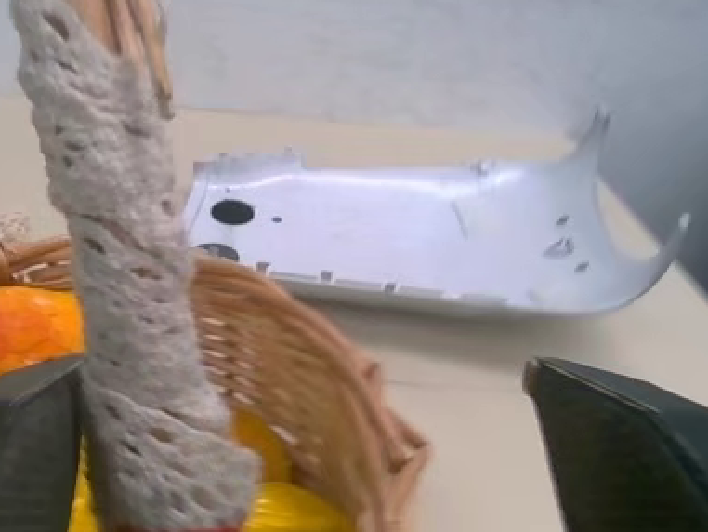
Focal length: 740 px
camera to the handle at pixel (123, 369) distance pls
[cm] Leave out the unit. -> 8.5
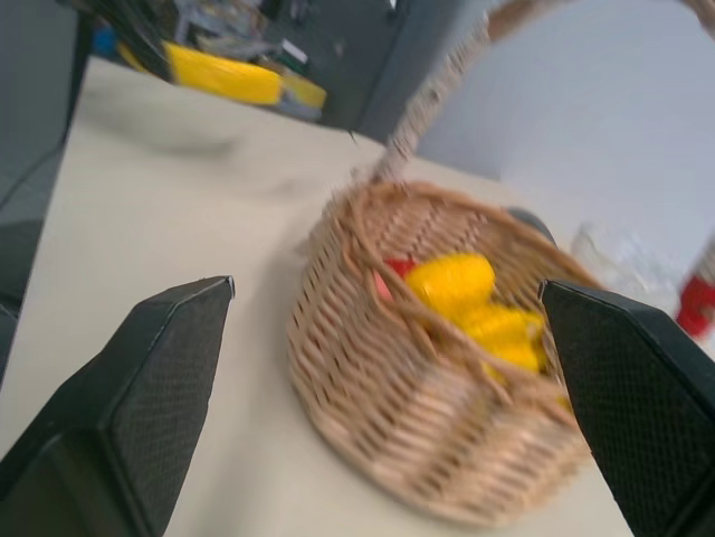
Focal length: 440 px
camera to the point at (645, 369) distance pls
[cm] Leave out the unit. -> 6.6
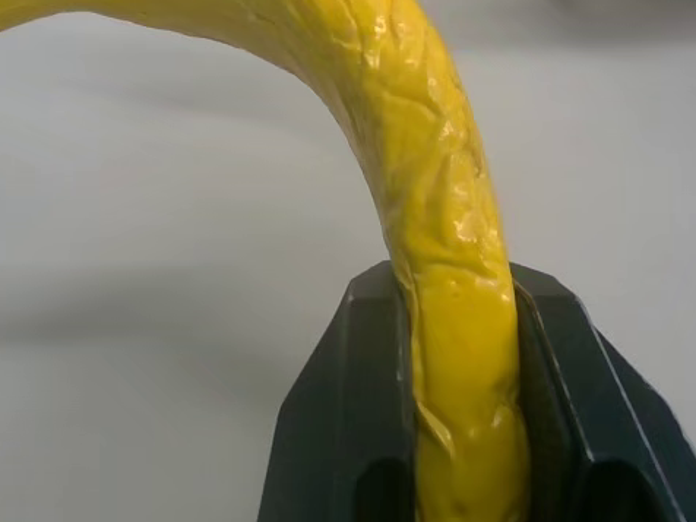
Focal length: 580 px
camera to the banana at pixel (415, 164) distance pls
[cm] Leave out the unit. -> 7.6
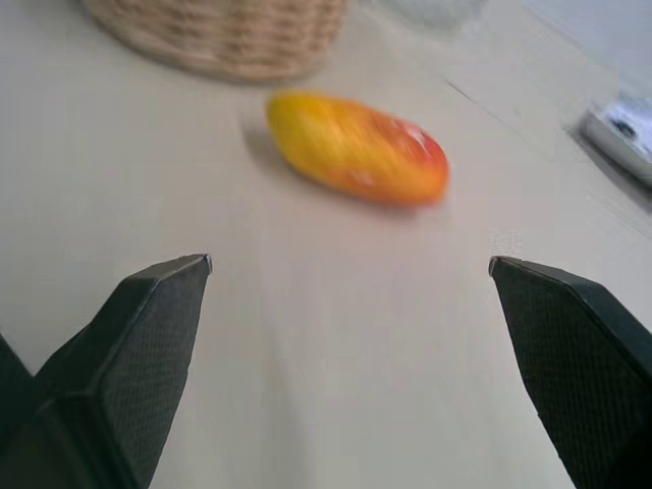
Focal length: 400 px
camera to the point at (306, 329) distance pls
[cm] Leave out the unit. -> 19.0
